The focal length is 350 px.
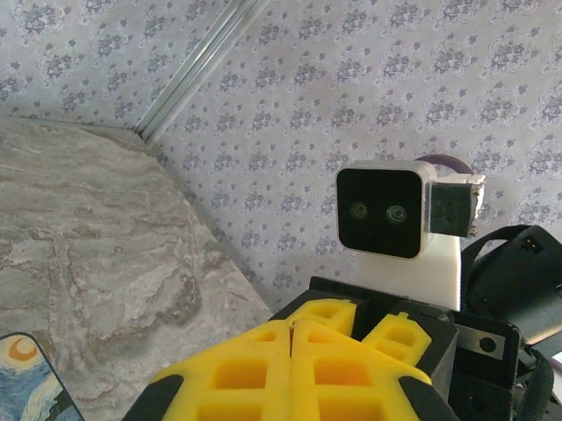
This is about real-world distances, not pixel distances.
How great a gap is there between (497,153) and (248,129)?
0.457 meters

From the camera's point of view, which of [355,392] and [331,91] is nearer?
[355,392]

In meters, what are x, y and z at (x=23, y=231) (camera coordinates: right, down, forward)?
(-0.328, 0.026, 0.436)

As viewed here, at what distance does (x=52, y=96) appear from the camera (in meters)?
0.583

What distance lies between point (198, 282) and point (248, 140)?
30.7 centimetres

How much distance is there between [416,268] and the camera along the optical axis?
0.138m

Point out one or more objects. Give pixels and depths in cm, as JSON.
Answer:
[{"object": "box", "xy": [27, 377], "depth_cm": 28.1}]

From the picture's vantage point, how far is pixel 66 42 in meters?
0.526

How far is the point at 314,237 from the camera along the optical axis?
689mm

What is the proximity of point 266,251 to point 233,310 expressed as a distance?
0.150 metres

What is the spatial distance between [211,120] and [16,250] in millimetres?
450

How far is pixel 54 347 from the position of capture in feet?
1.243

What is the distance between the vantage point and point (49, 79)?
0.556 metres

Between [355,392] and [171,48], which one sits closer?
[355,392]

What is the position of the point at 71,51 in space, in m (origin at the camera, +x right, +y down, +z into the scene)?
(-0.331, -0.254, 0.543)

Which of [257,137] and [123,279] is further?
[257,137]

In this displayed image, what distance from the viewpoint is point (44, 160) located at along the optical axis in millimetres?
532

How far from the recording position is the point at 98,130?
67.8 centimetres
